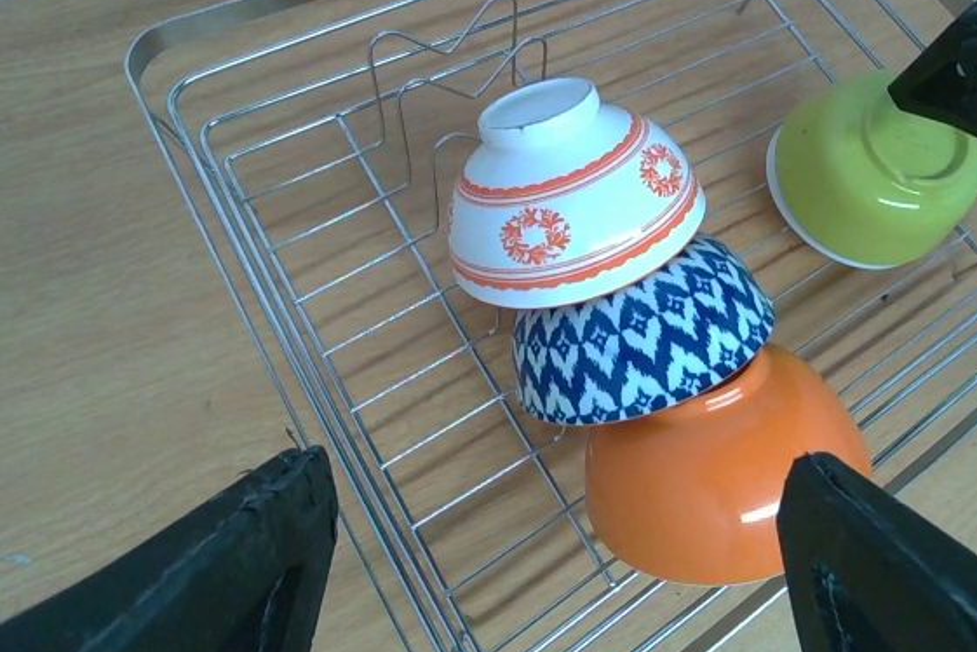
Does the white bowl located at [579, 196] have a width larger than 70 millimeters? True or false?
True.
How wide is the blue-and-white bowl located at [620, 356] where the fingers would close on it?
44 millimeters.
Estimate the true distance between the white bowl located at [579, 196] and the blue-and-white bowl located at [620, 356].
60 millimeters.
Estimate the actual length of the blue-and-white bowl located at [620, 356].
105 millimeters.
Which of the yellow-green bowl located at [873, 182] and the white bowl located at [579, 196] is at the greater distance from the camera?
The yellow-green bowl.
